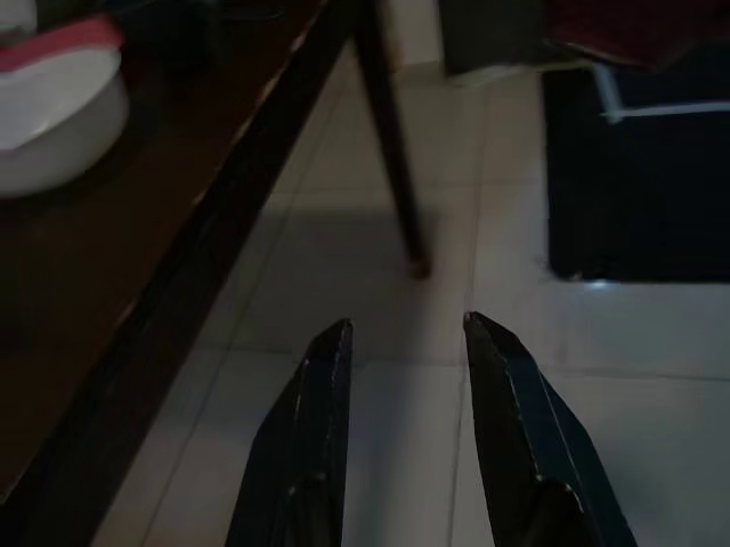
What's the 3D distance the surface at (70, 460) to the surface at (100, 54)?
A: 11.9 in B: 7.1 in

A: 11.9 in

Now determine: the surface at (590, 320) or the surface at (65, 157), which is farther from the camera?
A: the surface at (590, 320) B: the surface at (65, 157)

A: the surface at (590, 320)

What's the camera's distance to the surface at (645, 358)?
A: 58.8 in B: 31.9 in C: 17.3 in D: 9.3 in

B: 31.9 in

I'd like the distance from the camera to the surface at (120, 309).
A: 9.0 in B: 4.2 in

A: 9.0 in

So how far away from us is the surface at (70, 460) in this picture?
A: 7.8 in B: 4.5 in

A: 7.8 in

